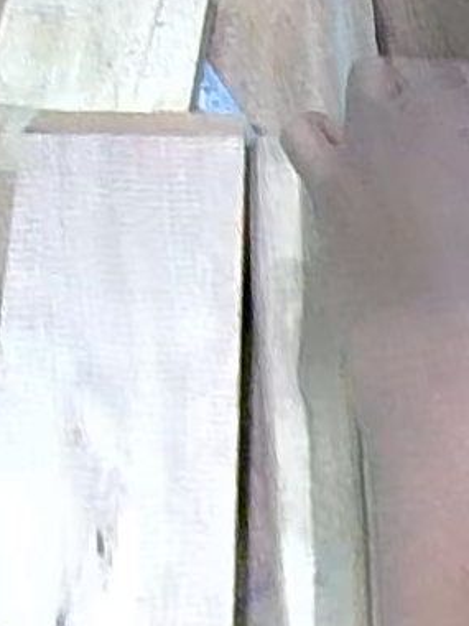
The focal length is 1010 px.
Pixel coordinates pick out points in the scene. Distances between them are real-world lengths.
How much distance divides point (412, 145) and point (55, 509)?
8.10 inches

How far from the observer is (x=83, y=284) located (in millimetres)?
451

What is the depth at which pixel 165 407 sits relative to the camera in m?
0.434

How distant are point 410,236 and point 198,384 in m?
0.131

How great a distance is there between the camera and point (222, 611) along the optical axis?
1.330ft

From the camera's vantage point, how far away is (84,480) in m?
0.425

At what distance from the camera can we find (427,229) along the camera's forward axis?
13.61 inches

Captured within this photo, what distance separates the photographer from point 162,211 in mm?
459

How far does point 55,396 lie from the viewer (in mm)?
437

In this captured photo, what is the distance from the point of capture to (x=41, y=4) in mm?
529

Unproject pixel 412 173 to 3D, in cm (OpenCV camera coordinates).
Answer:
(6.5, -5.1, 36.3)

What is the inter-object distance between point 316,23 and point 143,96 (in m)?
0.111

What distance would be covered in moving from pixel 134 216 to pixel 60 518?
0.443ft

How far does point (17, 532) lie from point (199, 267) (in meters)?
0.135

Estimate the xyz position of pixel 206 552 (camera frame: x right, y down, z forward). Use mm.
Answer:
(-11, 96, 413)

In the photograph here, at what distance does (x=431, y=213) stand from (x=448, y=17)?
0.529 ft

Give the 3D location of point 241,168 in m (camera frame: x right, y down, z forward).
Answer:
(0.003, -0.067, 0.467)

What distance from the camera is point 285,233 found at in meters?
0.468
